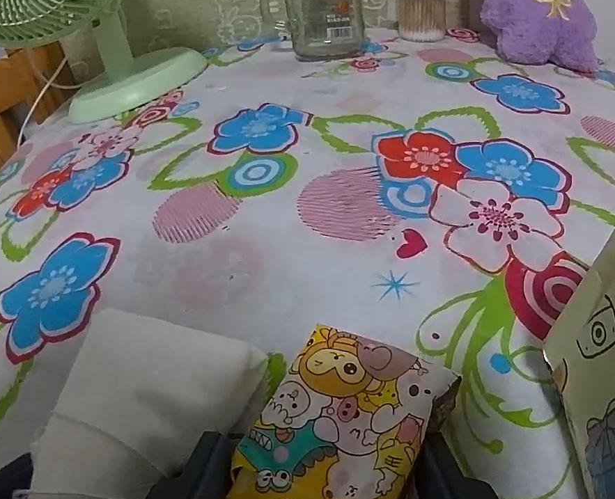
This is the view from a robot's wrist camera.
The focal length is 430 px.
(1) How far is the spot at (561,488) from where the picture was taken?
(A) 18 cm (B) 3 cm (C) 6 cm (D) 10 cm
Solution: (D) 10 cm
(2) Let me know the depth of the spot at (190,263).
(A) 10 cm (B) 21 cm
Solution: (B) 21 cm
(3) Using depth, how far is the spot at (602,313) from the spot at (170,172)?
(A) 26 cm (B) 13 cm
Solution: (A) 26 cm
